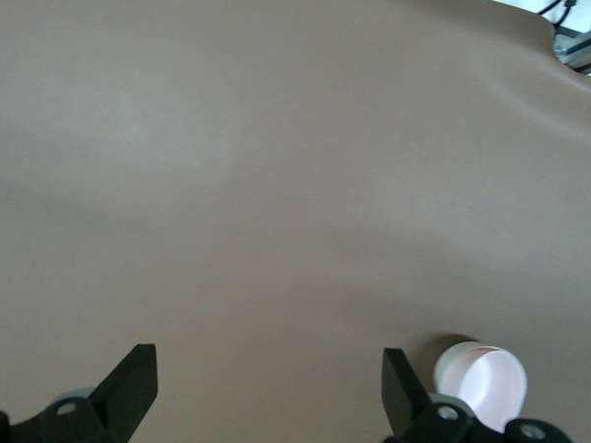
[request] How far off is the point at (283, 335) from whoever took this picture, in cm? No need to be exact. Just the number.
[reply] 54
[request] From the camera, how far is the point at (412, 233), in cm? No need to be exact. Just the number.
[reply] 54
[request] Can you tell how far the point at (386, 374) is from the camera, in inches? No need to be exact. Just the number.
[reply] 6
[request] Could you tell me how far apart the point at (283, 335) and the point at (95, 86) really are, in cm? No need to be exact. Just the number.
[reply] 43
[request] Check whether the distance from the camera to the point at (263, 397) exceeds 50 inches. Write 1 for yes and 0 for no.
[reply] 0
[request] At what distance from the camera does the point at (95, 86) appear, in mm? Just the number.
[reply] 508
